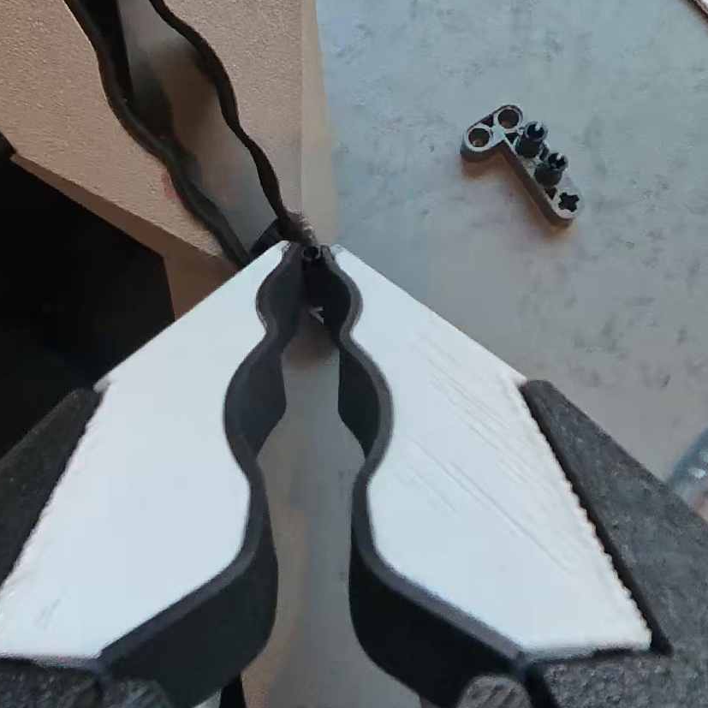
the point at 272,500 camera range: 16.4 cm
measured depth of the point at 399,248: 16.8 cm
the point at 562,120 distance to camera: 16.7 cm
the point at 399,248 distance from the point at 278,109: 4.9 cm
the point at 278,109 vs the point at 228,364 farther: the point at 278,109
distance from the point at 282,623 to the point at 228,364: 8.6 cm
sensor-to-point at 282,623 distance: 16.1 cm
